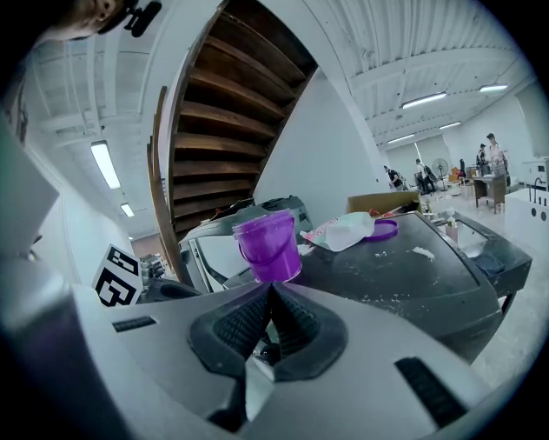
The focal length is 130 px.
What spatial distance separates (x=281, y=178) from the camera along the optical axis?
171.6cm

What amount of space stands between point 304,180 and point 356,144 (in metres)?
0.72

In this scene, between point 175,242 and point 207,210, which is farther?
point 207,210

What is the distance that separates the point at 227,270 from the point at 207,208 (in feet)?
4.30

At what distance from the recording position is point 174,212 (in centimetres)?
128.2

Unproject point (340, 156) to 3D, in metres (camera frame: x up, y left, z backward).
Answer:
(0.692, -0.719, -1.235)

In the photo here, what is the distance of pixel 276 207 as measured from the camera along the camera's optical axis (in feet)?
4.10

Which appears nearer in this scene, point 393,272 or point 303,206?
point 393,272

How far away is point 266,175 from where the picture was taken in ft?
6.03

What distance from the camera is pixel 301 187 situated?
158.4 cm

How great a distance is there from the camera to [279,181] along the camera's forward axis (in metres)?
1.75

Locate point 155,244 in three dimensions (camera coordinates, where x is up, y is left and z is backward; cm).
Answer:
(-54.9, 259.8, -227.1)

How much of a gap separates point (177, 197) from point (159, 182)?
385 millimetres

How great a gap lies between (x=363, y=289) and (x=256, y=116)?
1707 mm

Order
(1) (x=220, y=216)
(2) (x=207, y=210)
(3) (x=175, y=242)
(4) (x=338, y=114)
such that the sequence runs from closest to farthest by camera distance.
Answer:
1. (1) (x=220, y=216)
2. (4) (x=338, y=114)
3. (3) (x=175, y=242)
4. (2) (x=207, y=210)

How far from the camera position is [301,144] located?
1423mm

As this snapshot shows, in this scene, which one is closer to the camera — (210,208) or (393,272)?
(393,272)

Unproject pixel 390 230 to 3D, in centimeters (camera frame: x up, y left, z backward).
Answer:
(-3.5, -35.9, -32.4)

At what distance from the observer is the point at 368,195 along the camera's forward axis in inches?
32.39

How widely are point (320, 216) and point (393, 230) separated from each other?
124.7 cm

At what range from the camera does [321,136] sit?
1274mm

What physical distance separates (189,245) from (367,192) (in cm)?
164.5

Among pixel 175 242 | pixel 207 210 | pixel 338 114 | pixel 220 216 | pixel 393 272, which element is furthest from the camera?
pixel 207 210
